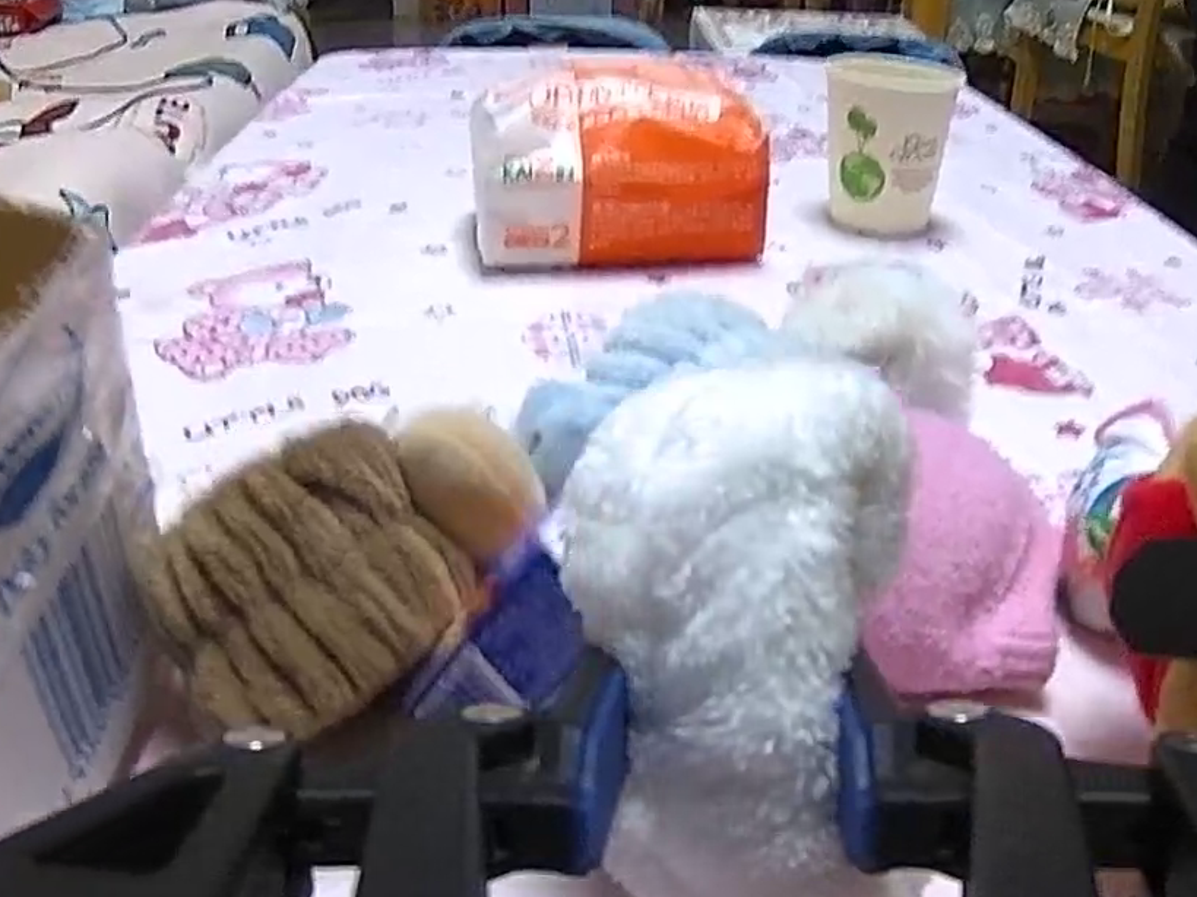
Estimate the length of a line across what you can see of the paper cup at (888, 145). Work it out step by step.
Actual size ≈ 5.4 cm
Endpoints: (829, 145), (946, 145)
Apparent size = 946 - 829 = 117 px
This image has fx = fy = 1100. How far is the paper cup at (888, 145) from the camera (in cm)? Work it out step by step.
Depth = focal length × actual size / apparent size = 1100 × 5.4 / 117 = 50.8 cm
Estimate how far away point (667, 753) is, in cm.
12.2
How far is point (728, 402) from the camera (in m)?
0.128
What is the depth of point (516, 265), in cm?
43.6
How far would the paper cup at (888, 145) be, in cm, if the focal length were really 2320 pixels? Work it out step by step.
Depth = focal length × actual size / apparent size = 2320 × 5.4 / 117 = 107.1 cm
